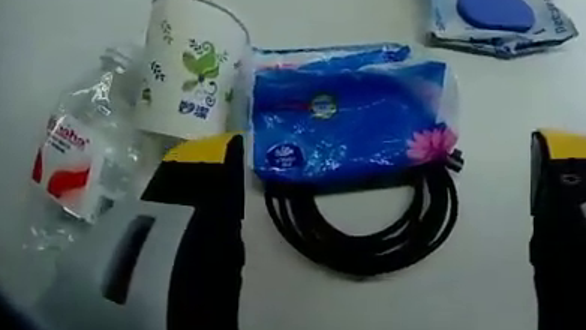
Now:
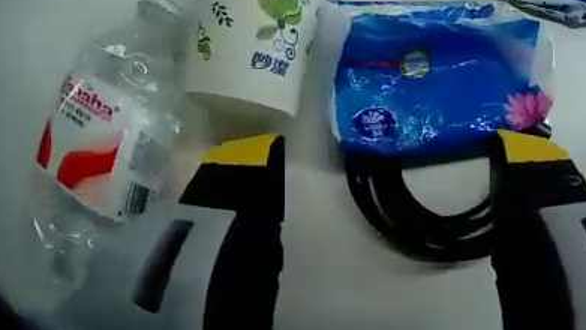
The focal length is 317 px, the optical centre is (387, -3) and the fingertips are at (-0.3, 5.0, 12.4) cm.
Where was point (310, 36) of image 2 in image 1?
[230, 85]
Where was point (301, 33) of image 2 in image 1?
[220, 84]
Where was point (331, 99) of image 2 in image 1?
[249, 136]
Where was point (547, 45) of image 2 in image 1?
[453, 85]
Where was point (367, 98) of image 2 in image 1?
[280, 135]
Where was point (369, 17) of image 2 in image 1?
[271, 70]
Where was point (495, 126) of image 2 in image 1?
[394, 161]
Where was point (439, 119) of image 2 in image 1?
[342, 153]
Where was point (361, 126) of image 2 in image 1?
[273, 159]
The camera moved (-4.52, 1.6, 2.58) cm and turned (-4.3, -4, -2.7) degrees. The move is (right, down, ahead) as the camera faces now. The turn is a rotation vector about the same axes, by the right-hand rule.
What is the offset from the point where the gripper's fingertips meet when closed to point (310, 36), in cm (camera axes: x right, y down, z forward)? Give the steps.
In image 1: (230, 85)
Lens distortion: too large to triangulate
Depth by eye ≈ 14.5 cm
Right of the camera = (x - centre x) × depth / focal length = (310 - 387) × 14.5 / 317 = -3.5 cm
Down from the camera = (y - centre y) × depth / focal length = (36 - (-3)) × 14.5 / 317 = 1.8 cm
Offset = (right, down, depth) - fingertips = (-3.5, 1.8, 14.5) - (-0.3, 5.0, 12.4) = (-3.2, -3.2, 2.1) cm
Between the fingers? no
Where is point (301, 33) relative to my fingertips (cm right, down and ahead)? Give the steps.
In image 1: (220, 84)
Lens distortion: too large to triangulate
Depth by eye ≈ 13.5 cm
Right of the camera ≈ -3.8 cm
Down from the camera ≈ 1.6 cm
Offset = (right, down, depth) - fingertips = (-3.8, 1.6, 13.5) - (-0.3, 5.0, 12.4) = (-3.5, -3.4, 1.1) cm
Between the fingers? no
